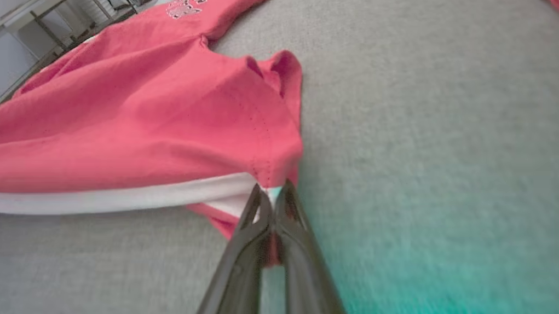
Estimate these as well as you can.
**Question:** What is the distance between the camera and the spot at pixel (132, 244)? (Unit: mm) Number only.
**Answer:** 129

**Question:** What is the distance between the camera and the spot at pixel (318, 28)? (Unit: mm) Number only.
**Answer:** 184

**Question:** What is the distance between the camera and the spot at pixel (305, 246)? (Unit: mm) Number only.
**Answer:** 70

